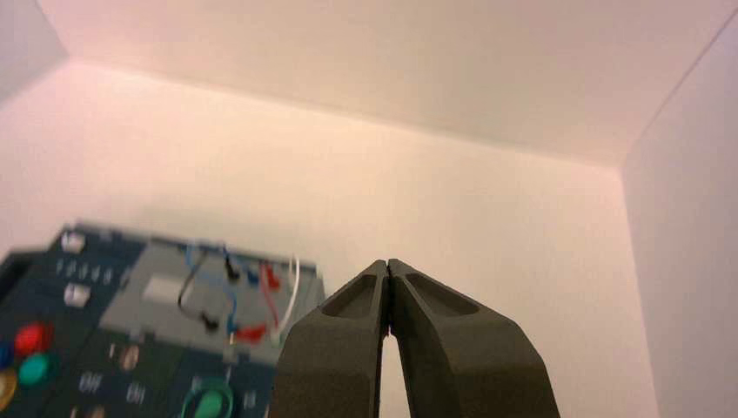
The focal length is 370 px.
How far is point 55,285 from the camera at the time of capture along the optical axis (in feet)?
1.290

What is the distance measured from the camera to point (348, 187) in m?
0.593

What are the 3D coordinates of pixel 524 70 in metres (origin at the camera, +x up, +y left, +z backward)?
(0.204, -0.235, -0.550)

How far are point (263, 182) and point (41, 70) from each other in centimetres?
57.6

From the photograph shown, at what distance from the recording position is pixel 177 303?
0.385 m

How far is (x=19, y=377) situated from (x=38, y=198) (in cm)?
34.7

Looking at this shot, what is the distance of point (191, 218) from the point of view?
553mm

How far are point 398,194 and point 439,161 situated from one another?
104 mm

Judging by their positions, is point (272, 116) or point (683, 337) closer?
point (683, 337)

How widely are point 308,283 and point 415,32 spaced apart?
1.311 ft

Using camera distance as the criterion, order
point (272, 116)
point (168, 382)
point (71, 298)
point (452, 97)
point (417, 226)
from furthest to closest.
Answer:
1. point (272, 116)
2. point (452, 97)
3. point (417, 226)
4. point (71, 298)
5. point (168, 382)

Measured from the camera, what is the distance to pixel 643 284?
0.491 metres

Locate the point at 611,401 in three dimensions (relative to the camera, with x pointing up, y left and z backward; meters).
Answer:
(-0.220, -0.274, -0.412)

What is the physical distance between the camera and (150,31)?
2.249ft

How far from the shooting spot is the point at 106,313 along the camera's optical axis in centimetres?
37.7

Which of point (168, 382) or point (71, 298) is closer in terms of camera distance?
point (168, 382)

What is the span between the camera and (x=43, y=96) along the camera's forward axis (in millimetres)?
720

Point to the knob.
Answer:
(209,403)
